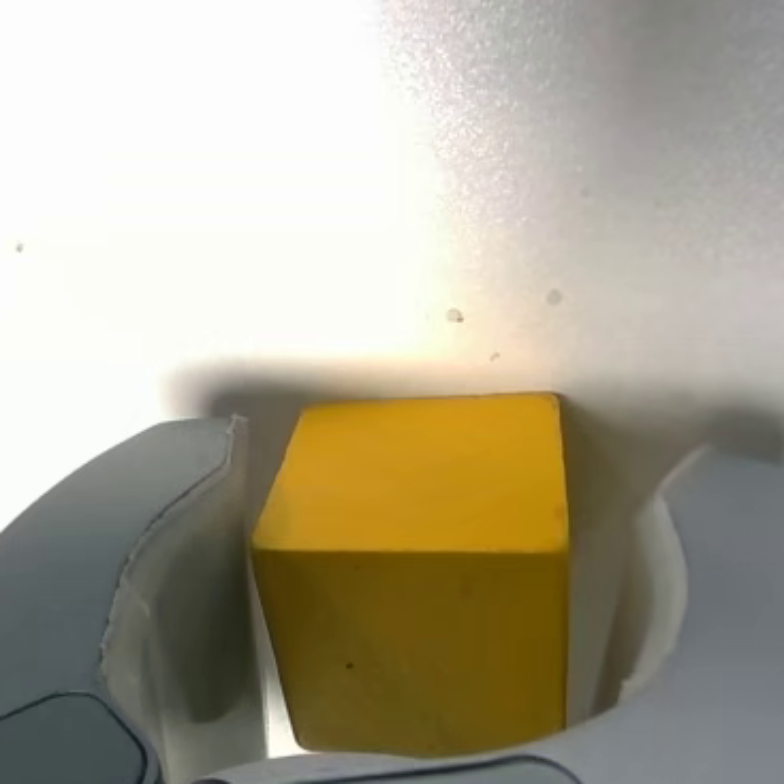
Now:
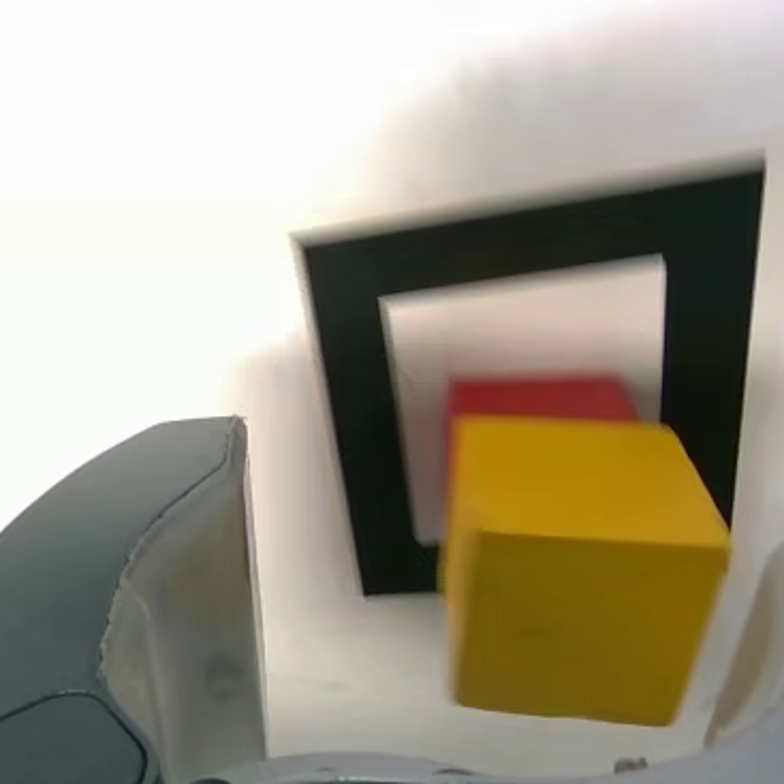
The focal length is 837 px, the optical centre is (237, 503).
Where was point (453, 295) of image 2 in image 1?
out of view
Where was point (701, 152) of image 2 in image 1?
out of view
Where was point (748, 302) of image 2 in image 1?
out of view
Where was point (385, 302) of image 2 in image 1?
out of view
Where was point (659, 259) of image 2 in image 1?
out of view
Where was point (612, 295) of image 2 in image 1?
out of view
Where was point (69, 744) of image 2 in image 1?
on the gripper
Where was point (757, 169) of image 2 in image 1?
out of view
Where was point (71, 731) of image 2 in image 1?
on the gripper
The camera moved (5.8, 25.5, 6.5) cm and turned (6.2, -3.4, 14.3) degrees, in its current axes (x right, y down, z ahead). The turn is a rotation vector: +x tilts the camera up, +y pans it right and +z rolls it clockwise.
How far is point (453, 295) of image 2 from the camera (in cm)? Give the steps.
Same point in image 1: out of view, so can't triangulate
Estimated depth ~ 19.4 cm
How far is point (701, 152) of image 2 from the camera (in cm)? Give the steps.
Same point in image 1: out of view, so can't triangulate
Estimated depth ~ 16.9 cm
